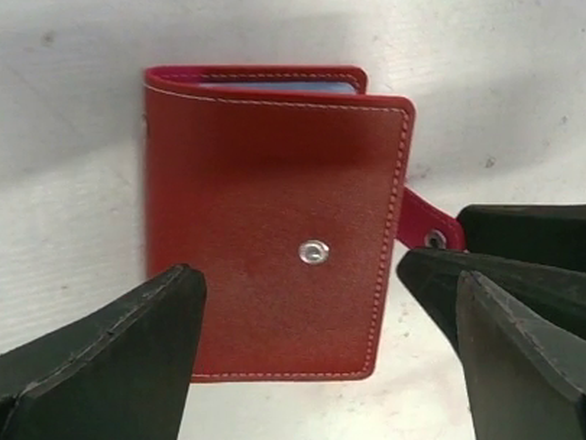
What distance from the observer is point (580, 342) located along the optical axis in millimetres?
94

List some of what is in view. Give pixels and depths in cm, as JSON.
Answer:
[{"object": "card holder", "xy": [275, 219], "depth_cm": 19.2}]

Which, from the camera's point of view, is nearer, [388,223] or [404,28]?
[388,223]

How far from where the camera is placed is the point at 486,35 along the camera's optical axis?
0.234 meters

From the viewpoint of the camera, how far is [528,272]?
6.47 inches

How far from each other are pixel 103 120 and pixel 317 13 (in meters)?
0.074

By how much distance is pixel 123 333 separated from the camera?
0.337 ft

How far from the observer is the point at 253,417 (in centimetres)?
27.3

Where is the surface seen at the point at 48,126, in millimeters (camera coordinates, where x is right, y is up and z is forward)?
(-68, 26, 181)

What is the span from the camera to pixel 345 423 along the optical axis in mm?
303

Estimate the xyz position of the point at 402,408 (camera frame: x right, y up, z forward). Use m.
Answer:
(0.057, -0.097, 0.320)

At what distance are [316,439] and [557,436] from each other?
238 millimetres

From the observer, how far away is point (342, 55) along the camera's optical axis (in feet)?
0.692

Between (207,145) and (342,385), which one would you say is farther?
(342,385)

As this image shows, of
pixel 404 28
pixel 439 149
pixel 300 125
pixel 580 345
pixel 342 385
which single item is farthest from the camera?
pixel 342 385

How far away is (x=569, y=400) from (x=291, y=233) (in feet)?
0.419

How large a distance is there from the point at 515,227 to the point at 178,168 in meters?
0.110

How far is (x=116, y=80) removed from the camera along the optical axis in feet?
0.601
